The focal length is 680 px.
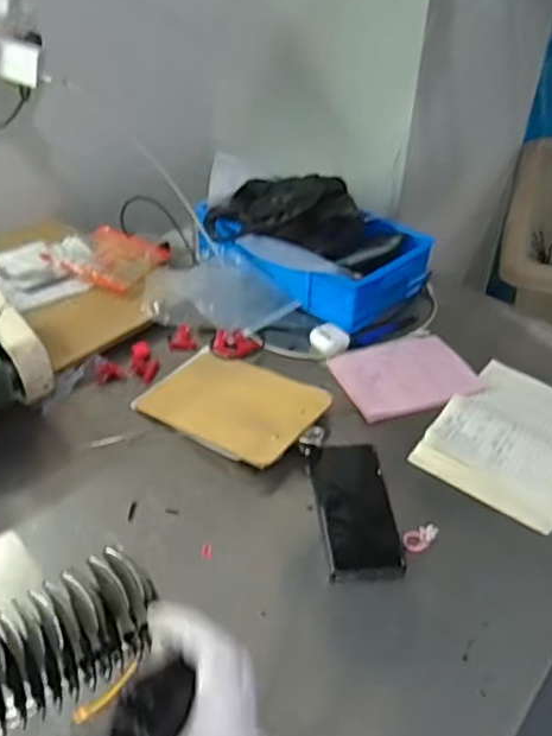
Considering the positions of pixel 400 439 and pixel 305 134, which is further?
pixel 305 134

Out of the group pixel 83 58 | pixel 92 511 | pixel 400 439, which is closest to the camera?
pixel 92 511

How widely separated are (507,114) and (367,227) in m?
0.618

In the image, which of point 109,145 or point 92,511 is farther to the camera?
point 109,145

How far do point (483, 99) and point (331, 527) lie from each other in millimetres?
994

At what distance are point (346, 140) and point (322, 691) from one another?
96.6cm

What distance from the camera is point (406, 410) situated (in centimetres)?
83.3

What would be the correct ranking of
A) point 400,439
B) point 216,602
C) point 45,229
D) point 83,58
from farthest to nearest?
point 45,229, point 83,58, point 400,439, point 216,602

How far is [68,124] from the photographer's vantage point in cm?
112.3

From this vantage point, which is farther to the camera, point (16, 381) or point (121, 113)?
point (121, 113)

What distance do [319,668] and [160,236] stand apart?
781 mm

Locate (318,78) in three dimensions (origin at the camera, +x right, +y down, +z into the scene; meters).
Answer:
(0.078, -0.526, 1.213)

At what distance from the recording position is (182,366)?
911 millimetres

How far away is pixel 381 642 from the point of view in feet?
2.059

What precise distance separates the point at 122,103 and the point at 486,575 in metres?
0.924

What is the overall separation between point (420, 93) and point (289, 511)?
0.771m

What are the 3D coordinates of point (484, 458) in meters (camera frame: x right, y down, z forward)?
(0.241, 0.104, 0.779)

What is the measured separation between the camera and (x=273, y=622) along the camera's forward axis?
63.4 centimetres

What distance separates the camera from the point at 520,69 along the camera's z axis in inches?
54.12

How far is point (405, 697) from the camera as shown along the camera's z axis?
1.932 ft

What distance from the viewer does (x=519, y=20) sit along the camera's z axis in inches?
49.94

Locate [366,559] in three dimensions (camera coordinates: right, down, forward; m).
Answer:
(0.091, 0.193, 0.688)

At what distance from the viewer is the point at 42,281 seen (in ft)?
3.391
